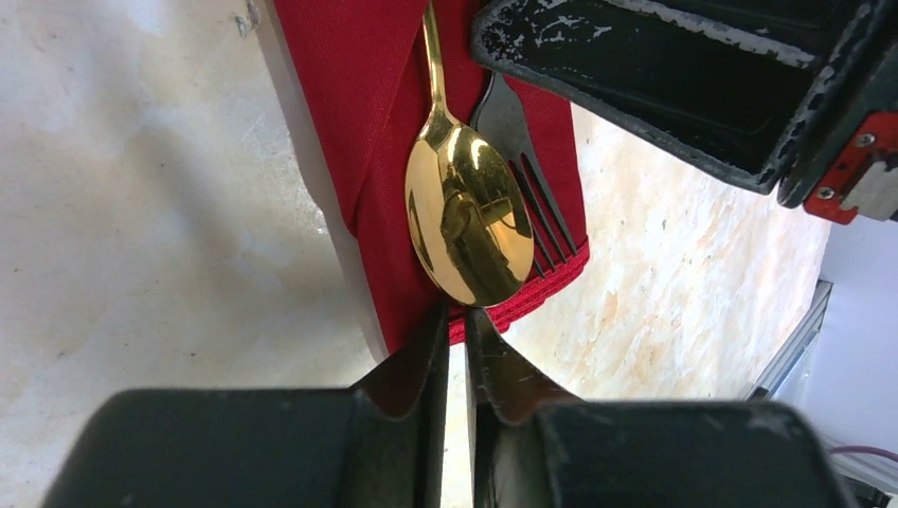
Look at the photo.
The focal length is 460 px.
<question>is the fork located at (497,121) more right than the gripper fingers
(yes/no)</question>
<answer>yes</answer>
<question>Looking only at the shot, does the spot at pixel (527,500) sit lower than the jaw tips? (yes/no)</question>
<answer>yes</answer>
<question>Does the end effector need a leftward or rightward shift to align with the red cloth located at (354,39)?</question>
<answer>left</answer>
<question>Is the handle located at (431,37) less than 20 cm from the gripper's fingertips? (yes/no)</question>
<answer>yes</answer>
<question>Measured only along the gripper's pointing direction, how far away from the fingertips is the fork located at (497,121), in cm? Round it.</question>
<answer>4 cm</answer>
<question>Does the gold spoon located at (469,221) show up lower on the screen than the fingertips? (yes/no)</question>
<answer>no</answer>
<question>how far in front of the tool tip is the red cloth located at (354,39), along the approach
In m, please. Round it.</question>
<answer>0.02 m</answer>
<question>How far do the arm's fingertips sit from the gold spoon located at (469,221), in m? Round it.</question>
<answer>0.04 m</answer>
